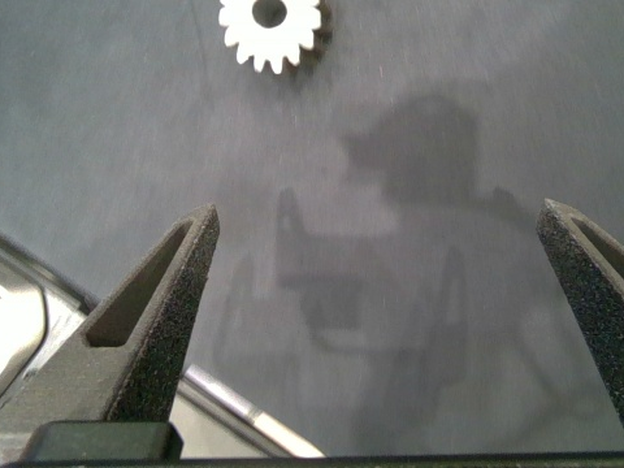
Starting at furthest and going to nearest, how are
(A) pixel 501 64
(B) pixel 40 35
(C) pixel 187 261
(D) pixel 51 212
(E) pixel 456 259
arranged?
(D) pixel 51 212 > (B) pixel 40 35 > (E) pixel 456 259 > (A) pixel 501 64 > (C) pixel 187 261

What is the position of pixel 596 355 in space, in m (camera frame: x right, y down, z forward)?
(0.065, 0.028, 0.092)

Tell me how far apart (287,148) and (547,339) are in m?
0.156

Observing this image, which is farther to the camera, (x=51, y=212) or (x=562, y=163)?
(x=51, y=212)

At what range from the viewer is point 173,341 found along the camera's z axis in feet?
0.305

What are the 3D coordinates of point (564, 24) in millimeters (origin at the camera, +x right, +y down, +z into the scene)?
(104, -86, 164)

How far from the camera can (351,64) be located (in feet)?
0.621

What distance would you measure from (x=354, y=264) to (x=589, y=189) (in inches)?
4.41

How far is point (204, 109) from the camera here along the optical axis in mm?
212

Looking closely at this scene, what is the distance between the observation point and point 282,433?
24.5 centimetres

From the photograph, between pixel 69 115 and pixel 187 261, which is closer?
pixel 187 261

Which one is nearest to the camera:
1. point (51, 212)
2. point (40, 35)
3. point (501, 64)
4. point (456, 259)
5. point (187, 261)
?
point (187, 261)

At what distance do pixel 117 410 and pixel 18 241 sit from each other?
0.778 ft

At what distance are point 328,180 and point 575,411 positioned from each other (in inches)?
6.63

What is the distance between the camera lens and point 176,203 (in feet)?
0.747

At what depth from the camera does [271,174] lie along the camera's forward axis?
211 millimetres

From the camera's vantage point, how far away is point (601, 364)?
0.090 meters

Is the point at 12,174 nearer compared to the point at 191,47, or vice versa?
the point at 191,47

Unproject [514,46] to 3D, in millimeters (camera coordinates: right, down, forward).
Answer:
(85, -79, 171)

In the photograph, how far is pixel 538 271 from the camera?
0.189 meters

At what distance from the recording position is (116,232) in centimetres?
24.1

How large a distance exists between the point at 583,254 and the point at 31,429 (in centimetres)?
11.2
